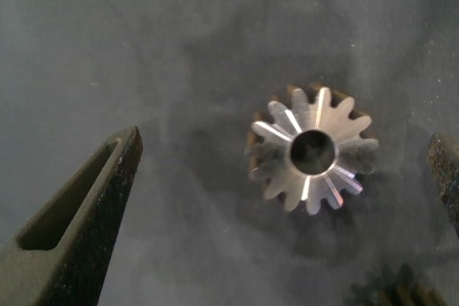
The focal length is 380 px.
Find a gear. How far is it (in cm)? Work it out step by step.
Location: (312, 154)
Edges: (251, 153), (375, 148)
Apparent size = sqrt((375 - 251)**2 + (153 - 148)**2) = 124 px
Real size ~ 4.4 cm
Distance from the camera = focal length * real size / apparent size = 380 * 4.4 / 124 = 13.5 cm
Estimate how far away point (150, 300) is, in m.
0.17
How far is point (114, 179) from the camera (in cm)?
10.2
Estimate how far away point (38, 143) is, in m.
0.15
